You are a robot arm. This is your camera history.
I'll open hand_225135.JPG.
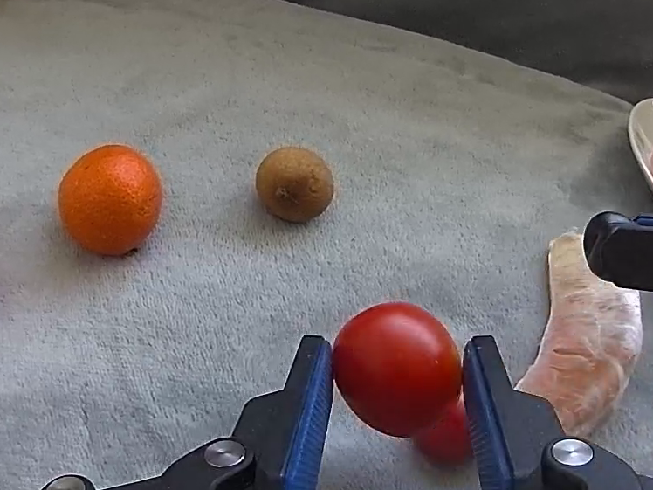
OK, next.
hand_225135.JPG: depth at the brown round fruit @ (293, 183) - 0.186 m
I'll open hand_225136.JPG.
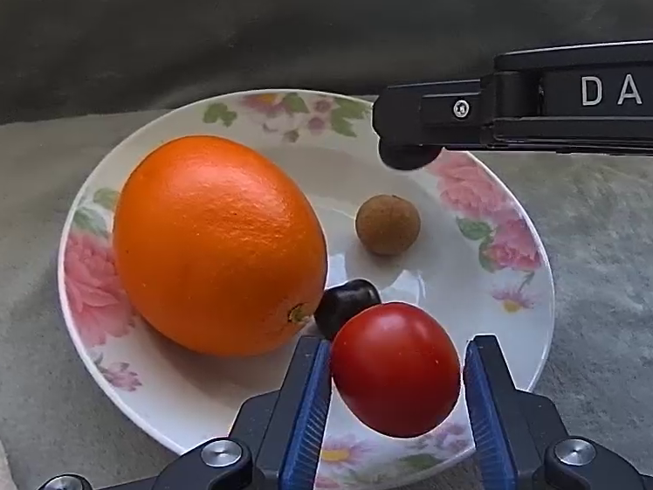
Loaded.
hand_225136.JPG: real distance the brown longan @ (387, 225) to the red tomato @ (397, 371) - 0.103 m
